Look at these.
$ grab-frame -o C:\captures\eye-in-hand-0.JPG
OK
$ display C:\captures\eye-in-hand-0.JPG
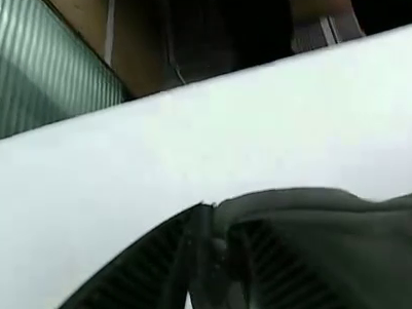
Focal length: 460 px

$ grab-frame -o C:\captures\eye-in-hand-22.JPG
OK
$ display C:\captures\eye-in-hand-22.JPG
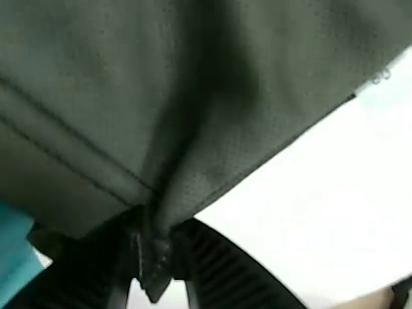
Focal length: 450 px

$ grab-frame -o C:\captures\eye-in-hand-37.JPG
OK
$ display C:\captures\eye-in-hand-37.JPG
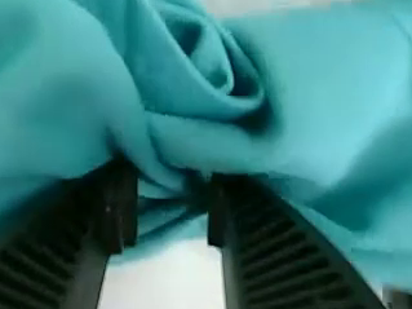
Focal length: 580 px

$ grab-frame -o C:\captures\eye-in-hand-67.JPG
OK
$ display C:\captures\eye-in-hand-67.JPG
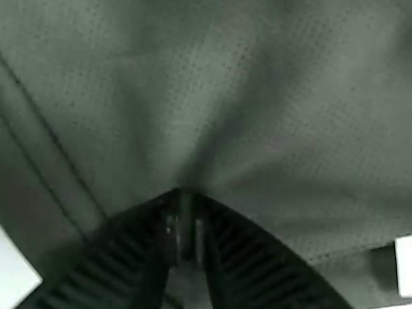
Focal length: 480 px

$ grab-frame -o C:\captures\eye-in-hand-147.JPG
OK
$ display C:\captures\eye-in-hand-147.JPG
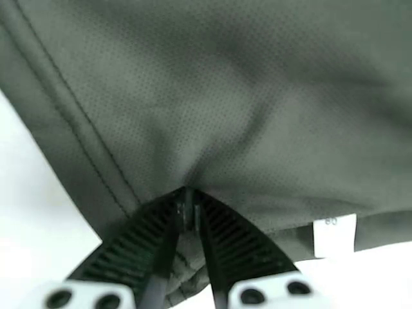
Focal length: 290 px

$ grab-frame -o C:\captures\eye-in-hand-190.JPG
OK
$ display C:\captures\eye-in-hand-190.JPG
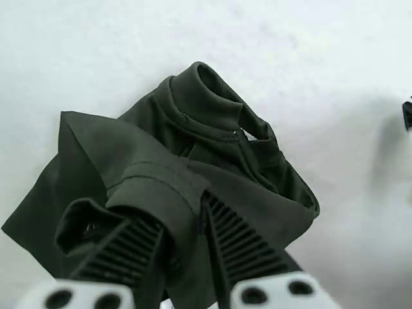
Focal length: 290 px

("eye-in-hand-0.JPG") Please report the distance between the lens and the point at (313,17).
Measured from the camera, the point at (313,17) is 150.0 cm away.
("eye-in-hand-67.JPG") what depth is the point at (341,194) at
The point at (341,194) sits 12.9 cm from the camera.
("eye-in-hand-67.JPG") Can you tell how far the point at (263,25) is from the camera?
The camera is separated from the point at (263,25) by 10.9 cm.
